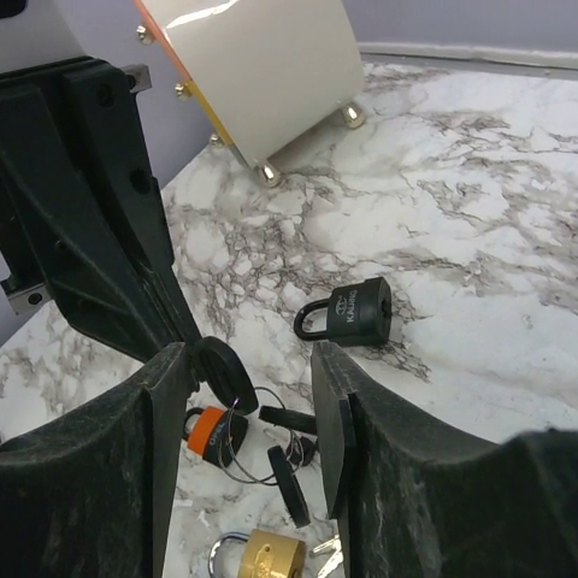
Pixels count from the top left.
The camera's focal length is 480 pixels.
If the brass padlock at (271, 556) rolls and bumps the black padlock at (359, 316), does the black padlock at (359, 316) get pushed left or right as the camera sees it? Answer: right
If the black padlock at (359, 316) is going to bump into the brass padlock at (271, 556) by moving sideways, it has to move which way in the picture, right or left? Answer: left
